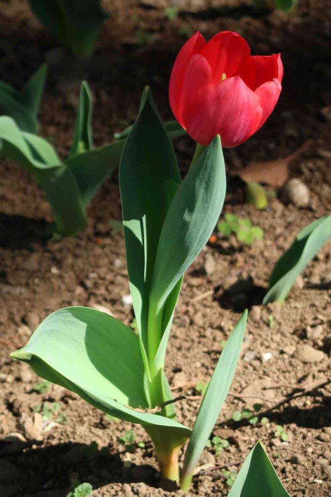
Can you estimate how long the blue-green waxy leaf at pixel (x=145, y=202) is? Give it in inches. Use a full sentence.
The physical length of the blue-green waxy leaf at pixel (x=145, y=202) comes to roughly 6.1 inches.

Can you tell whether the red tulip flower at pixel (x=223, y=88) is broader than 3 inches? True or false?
False.

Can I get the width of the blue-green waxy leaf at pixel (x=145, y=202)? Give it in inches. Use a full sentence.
To grasp the blue-green waxy leaf at pixel (x=145, y=202), the gripper must open about 1.1 inches.

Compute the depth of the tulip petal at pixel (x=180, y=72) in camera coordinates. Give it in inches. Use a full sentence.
The tulip petal at pixel (x=180, y=72) appears at a camera distance of 17.9 inches.

